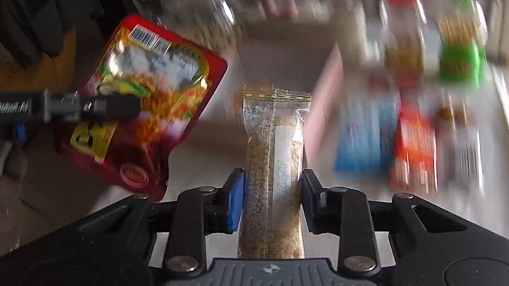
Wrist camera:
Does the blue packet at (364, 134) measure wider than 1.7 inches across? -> yes
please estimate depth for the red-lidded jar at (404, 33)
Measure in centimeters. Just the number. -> 47.1
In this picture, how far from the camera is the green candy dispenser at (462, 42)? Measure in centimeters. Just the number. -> 42.2
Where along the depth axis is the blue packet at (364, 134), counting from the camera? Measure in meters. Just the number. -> 0.382
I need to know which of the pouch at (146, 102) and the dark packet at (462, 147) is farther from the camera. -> dark packet
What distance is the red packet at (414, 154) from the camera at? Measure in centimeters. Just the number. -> 33.7
